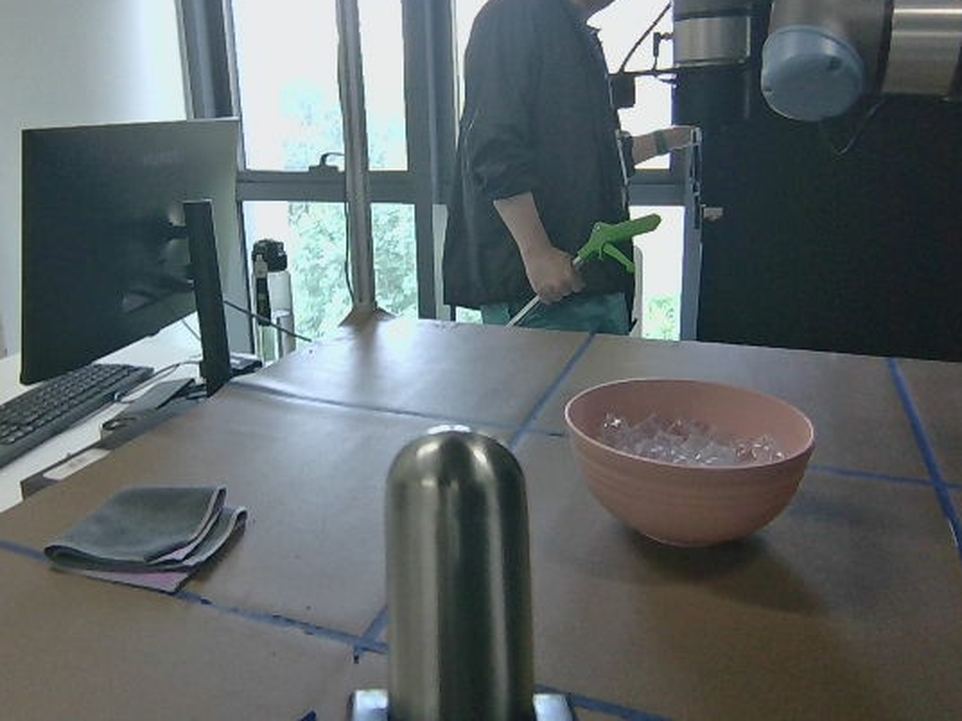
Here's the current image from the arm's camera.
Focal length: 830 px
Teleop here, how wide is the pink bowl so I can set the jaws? For the pink bowl, the width is 0.170 m.
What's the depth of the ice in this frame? The depth of the ice is 0.742 m.
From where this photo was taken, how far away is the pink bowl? The z-distance from the camera to the pink bowl is 0.622 m.
